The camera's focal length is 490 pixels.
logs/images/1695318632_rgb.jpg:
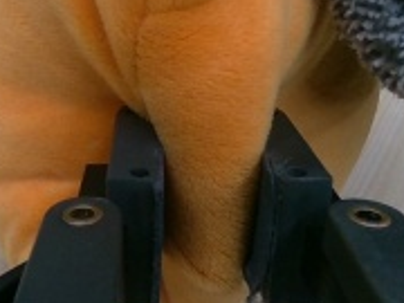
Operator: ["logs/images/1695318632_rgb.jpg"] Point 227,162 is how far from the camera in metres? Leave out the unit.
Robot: 0.08
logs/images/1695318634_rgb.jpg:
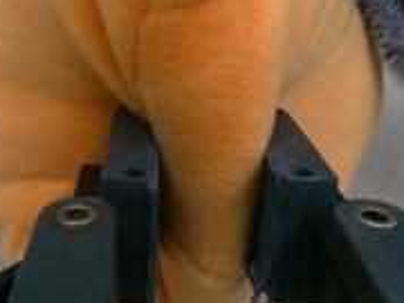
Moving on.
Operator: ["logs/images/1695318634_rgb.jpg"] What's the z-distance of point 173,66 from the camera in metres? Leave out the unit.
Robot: 0.08
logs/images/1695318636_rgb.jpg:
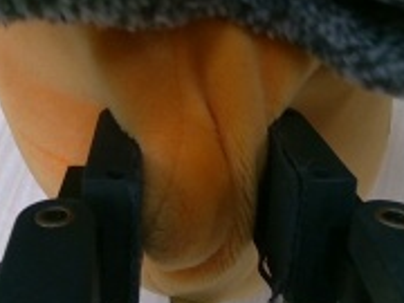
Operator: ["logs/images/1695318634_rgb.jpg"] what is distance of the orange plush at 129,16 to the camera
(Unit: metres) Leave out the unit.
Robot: 0.07
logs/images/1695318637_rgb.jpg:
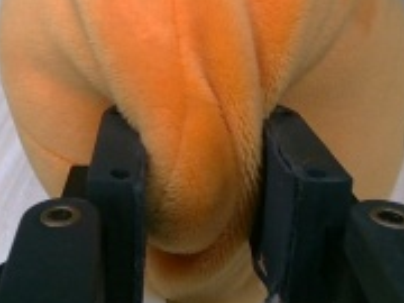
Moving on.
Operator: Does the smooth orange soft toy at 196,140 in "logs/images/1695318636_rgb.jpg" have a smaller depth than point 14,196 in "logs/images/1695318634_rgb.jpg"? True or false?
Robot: True
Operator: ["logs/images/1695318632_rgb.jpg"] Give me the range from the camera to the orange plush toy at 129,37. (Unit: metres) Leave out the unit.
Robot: 0.08
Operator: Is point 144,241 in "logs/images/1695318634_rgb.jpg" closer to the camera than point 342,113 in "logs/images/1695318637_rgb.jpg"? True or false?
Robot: True
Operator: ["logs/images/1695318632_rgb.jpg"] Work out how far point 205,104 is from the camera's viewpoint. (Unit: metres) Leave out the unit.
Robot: 0.08
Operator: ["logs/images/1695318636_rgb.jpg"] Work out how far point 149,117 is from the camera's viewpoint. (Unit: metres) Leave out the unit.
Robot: 0.08
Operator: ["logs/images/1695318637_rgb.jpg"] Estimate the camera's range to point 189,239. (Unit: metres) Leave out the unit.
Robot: 0.09
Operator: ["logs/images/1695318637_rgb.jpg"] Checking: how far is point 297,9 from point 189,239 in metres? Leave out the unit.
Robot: 0.05
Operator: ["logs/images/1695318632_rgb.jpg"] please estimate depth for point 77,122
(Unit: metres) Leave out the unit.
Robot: 0.09
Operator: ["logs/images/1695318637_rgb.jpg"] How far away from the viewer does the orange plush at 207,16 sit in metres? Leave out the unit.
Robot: 0.08
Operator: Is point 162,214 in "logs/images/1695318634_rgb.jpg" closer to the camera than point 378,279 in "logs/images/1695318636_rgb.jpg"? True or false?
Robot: False
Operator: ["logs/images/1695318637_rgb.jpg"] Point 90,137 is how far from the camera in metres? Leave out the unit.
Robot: 0.10
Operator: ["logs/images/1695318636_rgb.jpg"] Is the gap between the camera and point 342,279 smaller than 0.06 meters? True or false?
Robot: False
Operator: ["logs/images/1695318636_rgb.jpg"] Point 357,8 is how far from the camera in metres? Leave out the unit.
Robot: 0.07
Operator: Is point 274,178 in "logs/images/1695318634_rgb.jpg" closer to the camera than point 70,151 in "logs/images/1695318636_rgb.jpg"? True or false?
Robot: True
